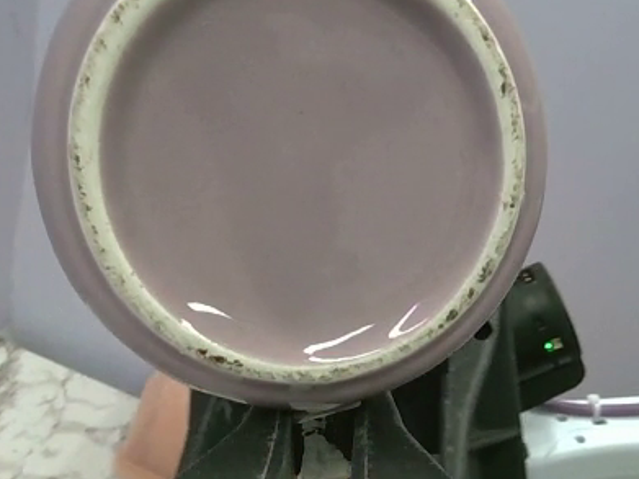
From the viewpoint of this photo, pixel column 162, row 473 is 0.597 metres away.
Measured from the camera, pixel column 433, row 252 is 0.105 metres away.
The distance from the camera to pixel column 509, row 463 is 0.248 metres.
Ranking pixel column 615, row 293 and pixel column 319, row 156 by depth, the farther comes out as pixel column 615, row 293.
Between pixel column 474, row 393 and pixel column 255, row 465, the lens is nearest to pixel column 255, row 465.
